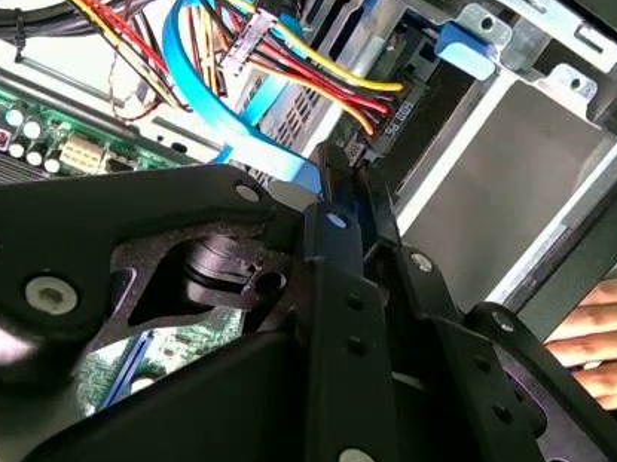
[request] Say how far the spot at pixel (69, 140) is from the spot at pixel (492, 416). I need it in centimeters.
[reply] around 26.8 centimeters
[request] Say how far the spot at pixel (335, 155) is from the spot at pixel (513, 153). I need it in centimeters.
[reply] around 12.5 centimeters
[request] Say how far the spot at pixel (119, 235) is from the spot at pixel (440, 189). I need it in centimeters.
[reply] around 23.4 centimeters
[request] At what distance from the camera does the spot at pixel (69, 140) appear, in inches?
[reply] around 11.6 inches
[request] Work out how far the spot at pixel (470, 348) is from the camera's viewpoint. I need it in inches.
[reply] around 3.8 inches
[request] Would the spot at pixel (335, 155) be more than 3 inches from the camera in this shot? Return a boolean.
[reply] true
